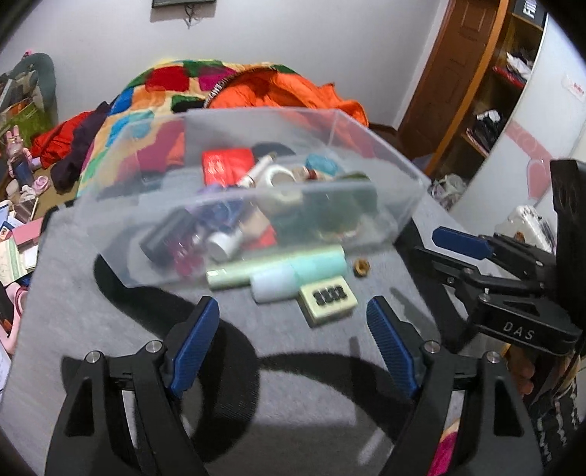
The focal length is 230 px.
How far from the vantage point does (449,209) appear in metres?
1.229

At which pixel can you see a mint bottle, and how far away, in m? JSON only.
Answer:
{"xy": [293, 278], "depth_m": 0.150}

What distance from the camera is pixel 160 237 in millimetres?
120

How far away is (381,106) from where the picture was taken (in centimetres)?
195.6

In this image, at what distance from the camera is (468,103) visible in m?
0.844

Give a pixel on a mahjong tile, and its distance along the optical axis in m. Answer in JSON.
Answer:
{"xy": [328, 299], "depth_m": 0.147}

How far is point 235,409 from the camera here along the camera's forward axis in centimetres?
10.2

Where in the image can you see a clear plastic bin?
[388,172]

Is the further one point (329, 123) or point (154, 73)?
point (154, 73)

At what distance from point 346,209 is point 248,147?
15.7 centimetres

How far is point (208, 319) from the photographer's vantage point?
0.323 ft

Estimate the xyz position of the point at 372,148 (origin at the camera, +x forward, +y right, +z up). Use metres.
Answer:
(0.222, 0.084, 0.094)

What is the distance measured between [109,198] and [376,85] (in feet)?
7.560

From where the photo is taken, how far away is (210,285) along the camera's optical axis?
0.490 ft

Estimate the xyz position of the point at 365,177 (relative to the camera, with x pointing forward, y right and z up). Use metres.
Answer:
(0.203, 0.067, 0.056)

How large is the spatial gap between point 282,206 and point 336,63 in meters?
1.962

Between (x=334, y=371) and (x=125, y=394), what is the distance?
0.134 meters

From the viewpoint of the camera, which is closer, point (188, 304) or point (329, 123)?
point (188, 304)

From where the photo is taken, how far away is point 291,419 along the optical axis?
0.338 feet

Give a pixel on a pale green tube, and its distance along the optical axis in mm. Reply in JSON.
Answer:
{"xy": [233, 276], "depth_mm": 152}
